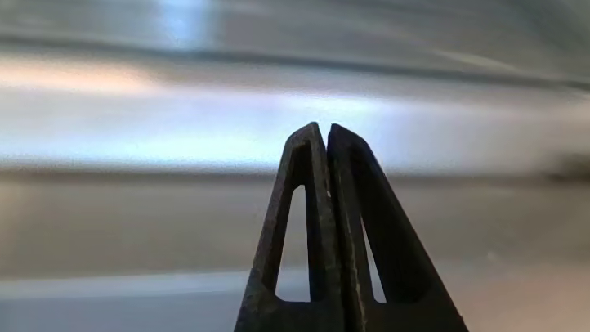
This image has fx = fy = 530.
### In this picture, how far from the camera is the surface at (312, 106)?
275 mm

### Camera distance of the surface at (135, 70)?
246 mm

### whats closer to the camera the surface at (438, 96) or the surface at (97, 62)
The surface at (97, 62)

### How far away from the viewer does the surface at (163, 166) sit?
274 mm

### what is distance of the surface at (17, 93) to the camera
233 mm

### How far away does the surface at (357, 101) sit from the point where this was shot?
283 mm

